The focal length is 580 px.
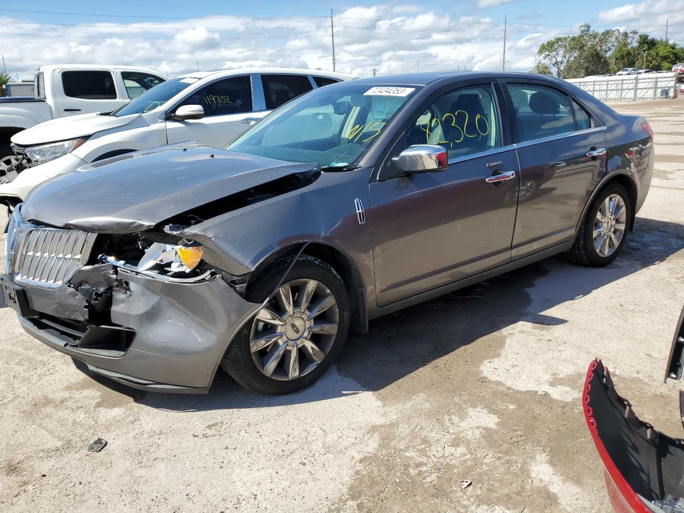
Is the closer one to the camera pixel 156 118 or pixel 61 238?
pixel 61 238

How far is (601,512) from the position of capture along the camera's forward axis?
7.60ft

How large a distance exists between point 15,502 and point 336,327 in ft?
5.64

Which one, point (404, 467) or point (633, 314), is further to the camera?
point (633, 314)

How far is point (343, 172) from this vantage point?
3348mm

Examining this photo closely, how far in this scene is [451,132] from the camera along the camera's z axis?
3.88 m

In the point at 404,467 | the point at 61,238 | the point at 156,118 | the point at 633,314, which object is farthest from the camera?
the point at 156,118

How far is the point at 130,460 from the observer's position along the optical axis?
107 inches

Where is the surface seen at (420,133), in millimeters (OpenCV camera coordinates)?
(505, -789, 3691)

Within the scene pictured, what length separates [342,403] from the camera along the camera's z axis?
10.3 ft

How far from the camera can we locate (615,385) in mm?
3246

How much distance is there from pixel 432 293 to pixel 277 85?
506 cm

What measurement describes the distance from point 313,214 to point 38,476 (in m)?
1.81

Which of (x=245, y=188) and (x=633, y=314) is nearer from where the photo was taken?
(x=245, y=188)

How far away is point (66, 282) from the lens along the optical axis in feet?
9.63

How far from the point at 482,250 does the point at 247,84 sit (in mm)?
4863

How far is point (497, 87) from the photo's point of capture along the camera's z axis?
4.21 m

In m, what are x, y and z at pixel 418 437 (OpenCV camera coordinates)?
(0.37, 0.89, 2.82)

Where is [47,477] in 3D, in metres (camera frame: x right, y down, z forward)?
(-1.34, 1.01, 2.62)

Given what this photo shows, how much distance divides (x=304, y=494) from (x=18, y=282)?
1997mm

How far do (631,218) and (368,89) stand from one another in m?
2.88

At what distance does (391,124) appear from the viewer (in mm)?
3594

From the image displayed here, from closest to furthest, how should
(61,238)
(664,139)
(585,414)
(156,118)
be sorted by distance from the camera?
(585,414) < (61,238) < (156,118) < (664,139)
